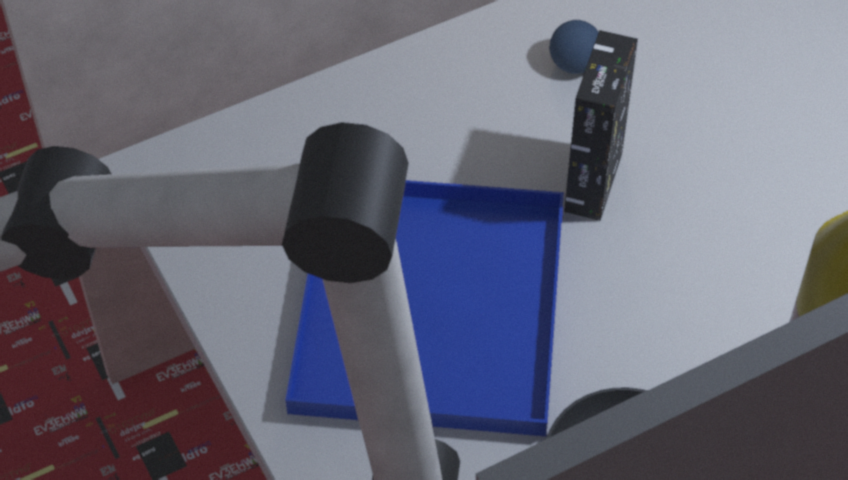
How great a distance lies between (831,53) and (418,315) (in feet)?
1.822

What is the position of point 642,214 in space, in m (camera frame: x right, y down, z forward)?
(0.217, -0.025, 1.715)

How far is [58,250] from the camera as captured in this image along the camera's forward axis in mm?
1250

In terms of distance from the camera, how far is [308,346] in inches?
63.80

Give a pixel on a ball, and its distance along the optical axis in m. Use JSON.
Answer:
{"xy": [572, 45], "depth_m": 1.785}

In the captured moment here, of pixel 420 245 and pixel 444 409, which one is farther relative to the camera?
pixel 420 245

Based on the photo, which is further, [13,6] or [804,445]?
[13,6]

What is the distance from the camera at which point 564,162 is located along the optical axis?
1.756 meters

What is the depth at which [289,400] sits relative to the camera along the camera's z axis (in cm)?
156.0

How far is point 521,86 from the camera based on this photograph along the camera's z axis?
1.817 metres

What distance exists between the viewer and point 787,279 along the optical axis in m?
1.667

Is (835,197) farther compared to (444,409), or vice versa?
(835,197)

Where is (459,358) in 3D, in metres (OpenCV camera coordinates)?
(0.033, 0.111, 1.612)

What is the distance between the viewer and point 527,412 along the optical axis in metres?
1.576

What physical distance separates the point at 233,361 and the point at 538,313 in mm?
292

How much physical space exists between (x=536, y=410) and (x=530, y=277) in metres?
0.149

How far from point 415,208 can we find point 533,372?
0.728ft

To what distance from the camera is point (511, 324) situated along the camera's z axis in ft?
5.362
